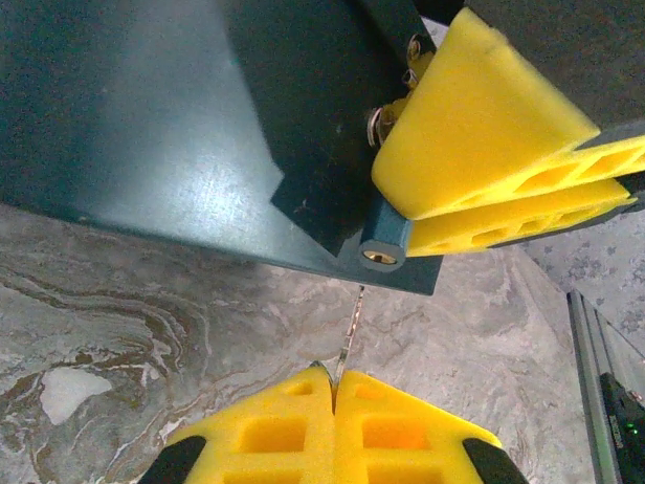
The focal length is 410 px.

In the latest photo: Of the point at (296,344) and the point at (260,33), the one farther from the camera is the point at (296,344).
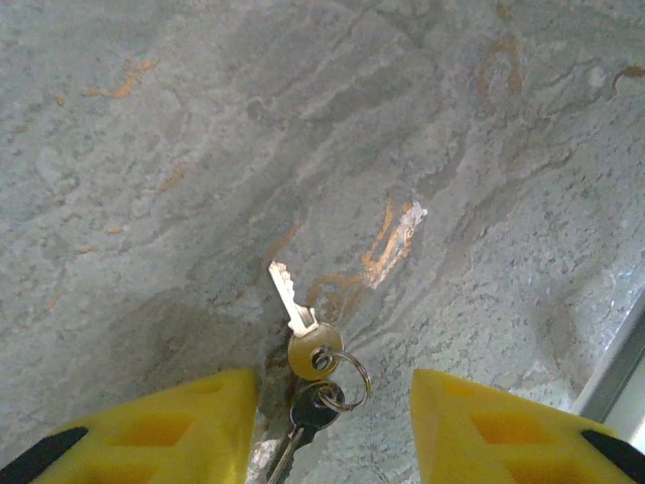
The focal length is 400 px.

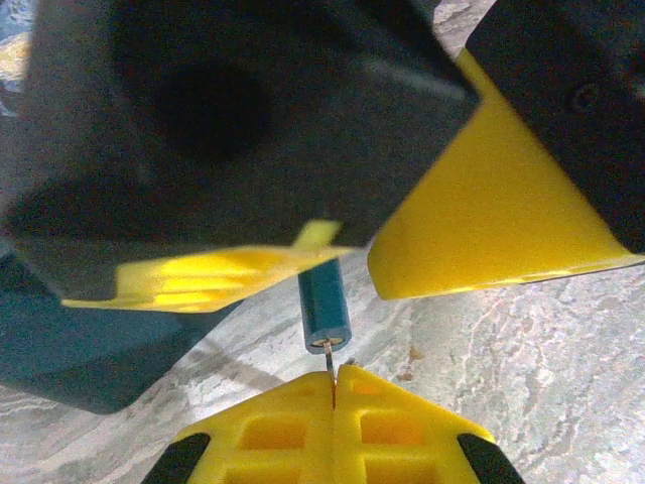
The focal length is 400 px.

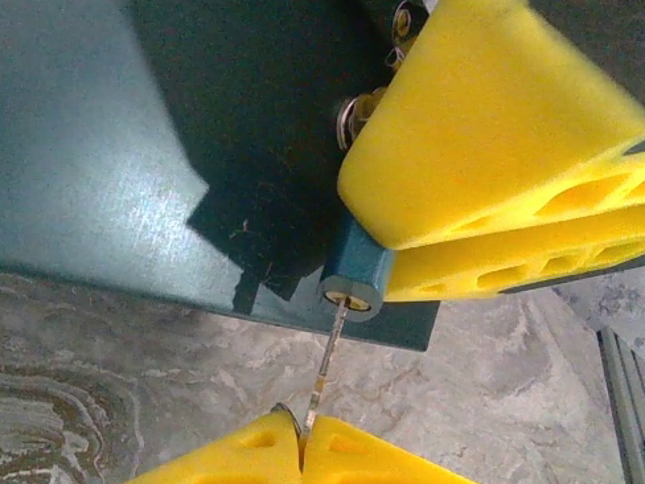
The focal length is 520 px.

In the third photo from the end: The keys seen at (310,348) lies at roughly 10 cm from the camera.
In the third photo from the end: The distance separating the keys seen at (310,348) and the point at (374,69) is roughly 7 cm.
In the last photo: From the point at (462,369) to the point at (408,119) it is 30 cm.
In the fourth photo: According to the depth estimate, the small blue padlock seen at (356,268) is 8 cm from the camera.
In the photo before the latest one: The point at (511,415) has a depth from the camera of 11 cm.
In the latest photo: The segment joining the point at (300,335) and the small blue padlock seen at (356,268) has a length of 18 cm.
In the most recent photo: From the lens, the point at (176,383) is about 19 cm away.
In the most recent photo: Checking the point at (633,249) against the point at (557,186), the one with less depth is the point at (557,186).
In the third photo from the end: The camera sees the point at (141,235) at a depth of 9 cm.
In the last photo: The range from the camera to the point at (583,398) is 45 cm.
